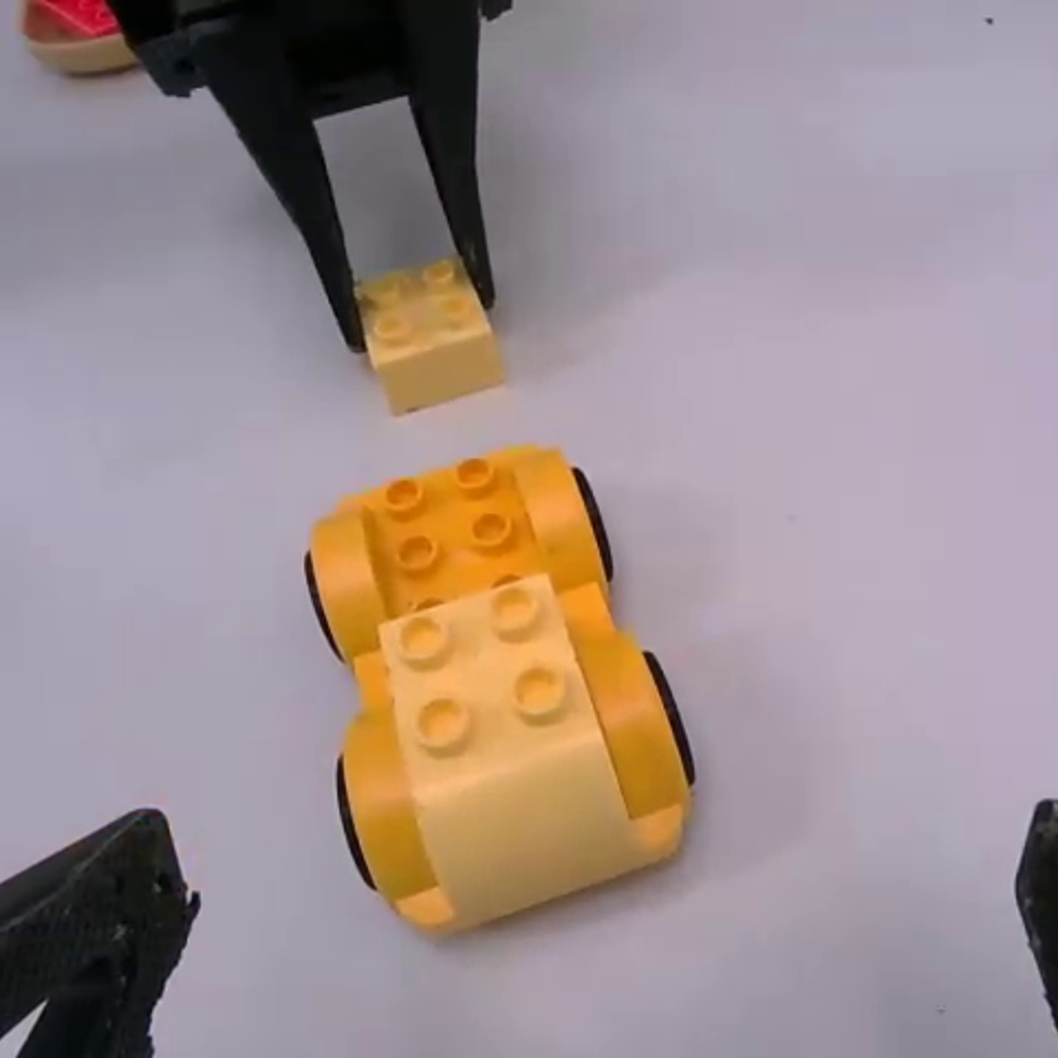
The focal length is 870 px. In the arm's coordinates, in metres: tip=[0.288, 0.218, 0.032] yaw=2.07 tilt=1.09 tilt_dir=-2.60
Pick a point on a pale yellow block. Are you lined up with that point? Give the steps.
Pale yellow block: at (516, 761)
Where the gripper would land if lowered vertically: (635, 973)
Gap right in the image ~ -0.015 m
Gap up in the image ~ 0.024 m
Image right, in the arm's axes = (cos(yaw), sin(yaw)) = (cos(2.07), sin(2.07)) = (-0.479, 0.878)
Image up, in the arm's axes = (-sin(yaw), cos(yaw)) = (-0.878, -0.479)
Move = gap right * image right + gap up * image up = -0.015 * (-0.479, 0.878) + 0.024 * (-0.878, -0.479) = (-0.014, -0.025) m
New position = tip + move = (0.288, 0.218) + (-0.014, -0.025) = (0.274, 0.193) m
Distance to move = sqrt((-0.014)**2 + (-0.025)**2) = 0.029 m
Lined up (within 0.02 m)? 0.029 >= 0.02, so no
